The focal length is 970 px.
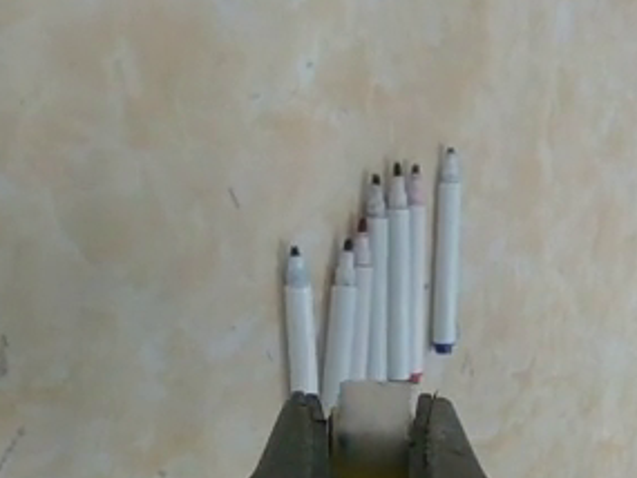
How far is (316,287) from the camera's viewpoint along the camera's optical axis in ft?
1.103

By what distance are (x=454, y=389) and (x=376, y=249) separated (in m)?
0.098

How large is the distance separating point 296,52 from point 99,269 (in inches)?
4.09

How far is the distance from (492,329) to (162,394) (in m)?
0.211

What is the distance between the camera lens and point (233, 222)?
300 mm

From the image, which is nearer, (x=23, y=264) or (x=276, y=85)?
(x=23, y=264)

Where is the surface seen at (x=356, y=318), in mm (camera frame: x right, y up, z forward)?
(14, -29, 348)

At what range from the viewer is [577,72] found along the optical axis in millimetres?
507

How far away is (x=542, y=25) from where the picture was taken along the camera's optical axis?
464 millimetres

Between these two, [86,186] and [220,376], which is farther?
[220,376]

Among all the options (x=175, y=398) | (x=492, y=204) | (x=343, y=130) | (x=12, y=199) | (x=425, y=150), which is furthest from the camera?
(x=492, y=204)

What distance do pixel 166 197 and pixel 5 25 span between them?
0.216 feet

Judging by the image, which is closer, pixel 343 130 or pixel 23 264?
pixel 23 264

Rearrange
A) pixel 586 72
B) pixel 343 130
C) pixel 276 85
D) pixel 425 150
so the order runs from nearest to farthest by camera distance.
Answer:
pixel 276 85 < pixel 343 130 < pixel 425 150 < pixel 586 72

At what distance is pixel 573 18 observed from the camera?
0.493 m

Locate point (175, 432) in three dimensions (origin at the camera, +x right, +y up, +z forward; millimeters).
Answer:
(-42, -57, 285)

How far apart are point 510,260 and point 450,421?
0.335m

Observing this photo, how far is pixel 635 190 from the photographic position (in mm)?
592

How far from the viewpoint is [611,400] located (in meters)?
0.588

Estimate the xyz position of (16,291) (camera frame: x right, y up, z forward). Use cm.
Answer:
(-7.3, -1.3, 23.9)

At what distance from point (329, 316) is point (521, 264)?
0.515 ft

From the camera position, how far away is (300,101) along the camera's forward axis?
322 millimetres

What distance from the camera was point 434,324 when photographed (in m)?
0.400
